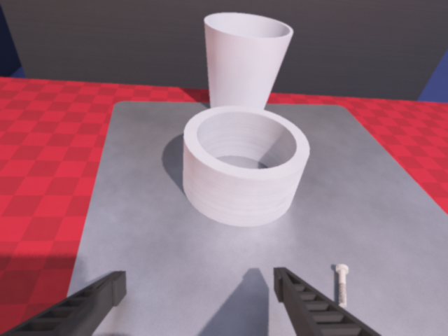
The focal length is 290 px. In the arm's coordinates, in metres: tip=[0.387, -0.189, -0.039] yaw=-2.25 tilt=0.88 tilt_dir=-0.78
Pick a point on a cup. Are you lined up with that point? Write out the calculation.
Cup: pixel (243, 57)
Spot straight below the gripper: (198, 291)
Offset right in the image: about 0.029 m
Offset up in the image: about 0.188 m
Image right, in the arm's axes = (cos(yaw), sin(yaw)) = (cos(-2.25), sin(-2.25)) = (-0.628, -0.778)
Image up, in the arm's axes = (-sin(yaw), cos(yaw)) = (0.778, -0.628)
Move = offset right * image right + offset up * image up = 0.029 * (-0.628, -0.778) + 0.188 * (0.778, -0.628) = (0.128, -0.141) m
Target = tip + move = (0.387, -0.189) + (0.128, -0.141) = (0.515, -0.330) m
Length of the move = sqrt(0.128^2 + (-0.141)^2) = 0.190 m
Lined up (within 0.02 m)? 0.190 >= 0.02, so no
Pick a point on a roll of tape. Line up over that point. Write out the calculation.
Roll of tape: pixel (236, 185)
Spot straight below the gripper: (198, 291)
Offset right in the image: about 0.020 m
Offset up in the image: about 0.052 m
Image right, in the arm's axes = (cos(yaw), sin(yaw)) = (cos(-2.25), sin(-2.25)) = (-0.628, -0.778)
Image up, in the arm's axes = (-sin(yaw), cos(yaw)) = (0.778, -0.628)
Move = offset right * image right + offset up * image up = 0.020 * (-0.628, -0.778) + 0.052 * (0.778, -0.628) = (0.028, -0.048) m
Target = tip + move = (0.387, -0.189) + (0.028, -0.048) = (0.415, -0.237) m
Length of the move = sqrt(0.028^2 + (-0.048)^2) = 0.056 m
Lined up to begin with (within 0.02 m)? 0.056 >= 0.02, so no
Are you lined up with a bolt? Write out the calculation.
Bolt: pixel (342, 283)
Spot straight below the gripper: (198, 291)
Offset right in the image: about 0.089 m
Offset up in the image: about 0.006 m
Image right, in the arm's axes = (cos(yaw), sin(yaw)) = (cos(-2.25), sin(-2.25)) = (-0.628, -0.778)
Image up, in the arm's axes = (-sin(yaw), cos(yaw)) = (0.778, -0.628)
Move = offset right * image right + offset up * image up = 0.089 * (-0.628, -0.778) + 0.006 * (0.778, -0.628) = (-0.051, -0.073) m
Target = tip + move = (0.387, -0.189) + (-0.051, -0.073) = (0.336, -0.262) m
Length of the move = sqrt((-0.051)^2 + (-0.073)^2) = 0.089 m
Lined up (within 0.02 m)? 0.089 >= 0.02, so no
